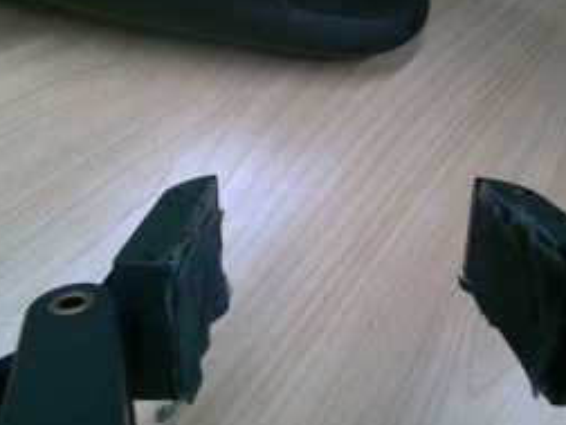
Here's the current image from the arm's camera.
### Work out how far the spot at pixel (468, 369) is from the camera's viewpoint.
16.8 centimeters

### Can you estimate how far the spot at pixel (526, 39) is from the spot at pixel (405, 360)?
19.2 centimeters

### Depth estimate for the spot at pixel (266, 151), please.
18.7 centimeters

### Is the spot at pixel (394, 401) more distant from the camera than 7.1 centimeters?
Yes

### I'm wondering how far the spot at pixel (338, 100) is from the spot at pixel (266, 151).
4.3 centimeters

